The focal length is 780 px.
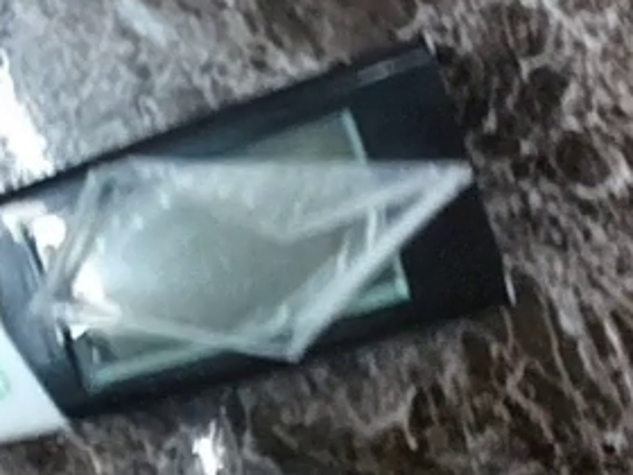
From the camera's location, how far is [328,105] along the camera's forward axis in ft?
0.243

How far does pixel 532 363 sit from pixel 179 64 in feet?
0.204

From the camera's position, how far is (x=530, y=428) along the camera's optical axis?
0.103m

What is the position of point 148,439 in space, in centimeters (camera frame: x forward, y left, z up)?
(11.1, 2.4, -3.0)

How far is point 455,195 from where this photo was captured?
7.4cm

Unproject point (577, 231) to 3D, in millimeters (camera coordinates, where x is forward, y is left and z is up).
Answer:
(98, -34, 0)

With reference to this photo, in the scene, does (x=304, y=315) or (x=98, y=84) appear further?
(x=98, y=84)

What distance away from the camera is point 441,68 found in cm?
9.6

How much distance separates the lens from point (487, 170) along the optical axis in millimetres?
98

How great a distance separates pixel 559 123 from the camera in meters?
0.096

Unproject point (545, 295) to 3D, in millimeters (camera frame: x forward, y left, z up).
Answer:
(100, -30, -8)

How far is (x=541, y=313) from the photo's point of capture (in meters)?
0.100

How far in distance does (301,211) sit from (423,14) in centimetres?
3.6

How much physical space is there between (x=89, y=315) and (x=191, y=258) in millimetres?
13

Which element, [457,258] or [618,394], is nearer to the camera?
[457,258]

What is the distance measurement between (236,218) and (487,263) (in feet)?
0.083

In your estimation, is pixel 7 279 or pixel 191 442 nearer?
pixel 7 279

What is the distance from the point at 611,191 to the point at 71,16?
7.7 centimetres

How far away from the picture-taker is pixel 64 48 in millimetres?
102

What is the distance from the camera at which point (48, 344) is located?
8.1 cm
